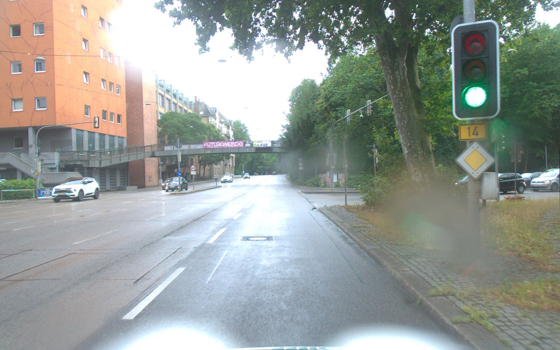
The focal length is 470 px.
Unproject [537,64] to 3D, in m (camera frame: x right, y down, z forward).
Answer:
(31.35, -12.78, 58.35)

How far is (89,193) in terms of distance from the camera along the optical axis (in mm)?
34172

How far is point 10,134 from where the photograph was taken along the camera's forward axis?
184ft

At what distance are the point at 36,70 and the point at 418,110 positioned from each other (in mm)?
47380

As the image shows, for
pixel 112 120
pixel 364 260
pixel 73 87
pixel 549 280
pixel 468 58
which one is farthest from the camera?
pixel 112 120

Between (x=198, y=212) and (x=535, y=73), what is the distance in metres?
46.7

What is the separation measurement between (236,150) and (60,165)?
2603 centimetres

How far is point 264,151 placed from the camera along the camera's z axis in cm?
7179

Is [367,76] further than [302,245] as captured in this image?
Yes

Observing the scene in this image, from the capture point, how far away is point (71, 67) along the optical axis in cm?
5523

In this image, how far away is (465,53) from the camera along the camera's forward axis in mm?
6859

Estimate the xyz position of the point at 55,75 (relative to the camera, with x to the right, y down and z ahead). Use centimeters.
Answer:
(-2536, -1020, 5212)

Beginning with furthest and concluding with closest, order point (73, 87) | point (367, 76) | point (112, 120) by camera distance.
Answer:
point (112, 120) > point (73, 87) > point (367, 76)

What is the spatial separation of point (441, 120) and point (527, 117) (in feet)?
128

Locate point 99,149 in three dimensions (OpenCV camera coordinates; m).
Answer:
(-24.02, -2.76, 60.99)

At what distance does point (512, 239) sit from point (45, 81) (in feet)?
176

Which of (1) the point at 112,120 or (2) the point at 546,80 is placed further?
(1) the point at 112,120

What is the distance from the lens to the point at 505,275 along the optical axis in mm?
5977

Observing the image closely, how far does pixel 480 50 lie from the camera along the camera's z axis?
271 inches

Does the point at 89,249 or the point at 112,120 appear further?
the point at 112,120

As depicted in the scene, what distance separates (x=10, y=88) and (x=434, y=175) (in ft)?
166

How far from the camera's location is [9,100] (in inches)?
2076

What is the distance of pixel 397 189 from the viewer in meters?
19.8
